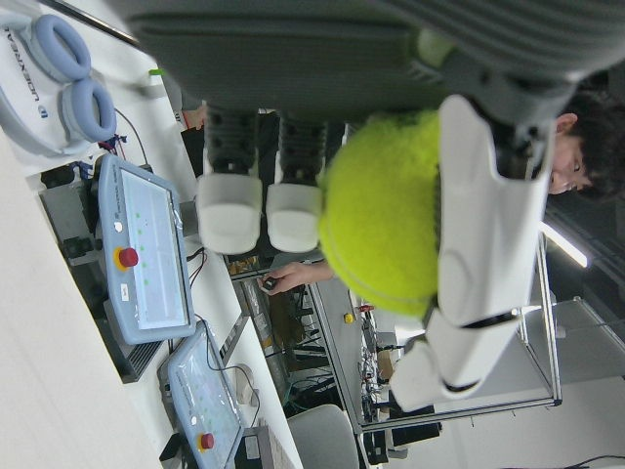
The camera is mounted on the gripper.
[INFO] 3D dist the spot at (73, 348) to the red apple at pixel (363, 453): No red apple in this image.
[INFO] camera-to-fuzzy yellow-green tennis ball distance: 14.5 cm.
